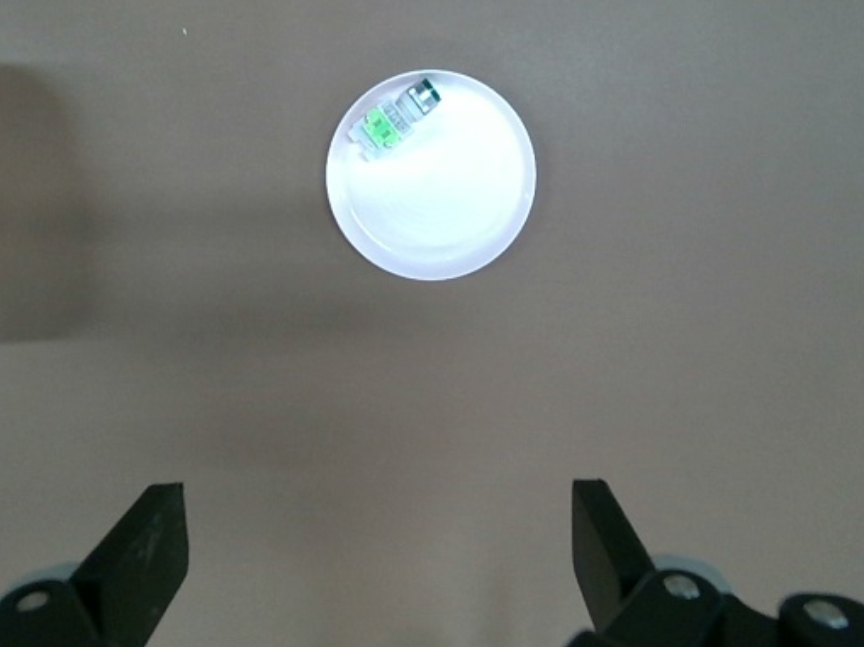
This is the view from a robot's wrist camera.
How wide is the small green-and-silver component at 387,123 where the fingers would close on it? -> 3.6 cm.
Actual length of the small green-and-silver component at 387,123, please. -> 7.8 cm.
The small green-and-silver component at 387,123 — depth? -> 55.8 cm.
